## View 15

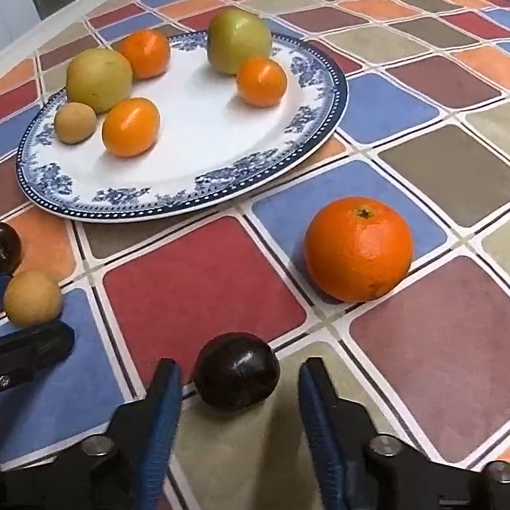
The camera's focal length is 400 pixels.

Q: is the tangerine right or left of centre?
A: right
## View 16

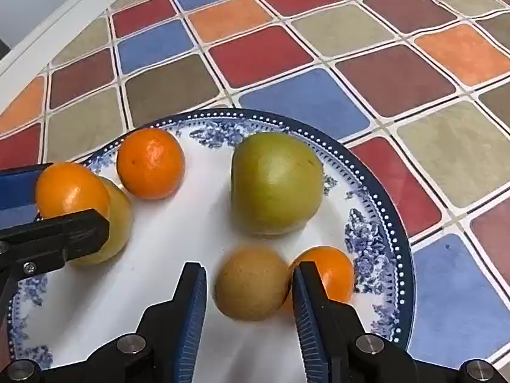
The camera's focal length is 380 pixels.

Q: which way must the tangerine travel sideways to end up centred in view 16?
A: right
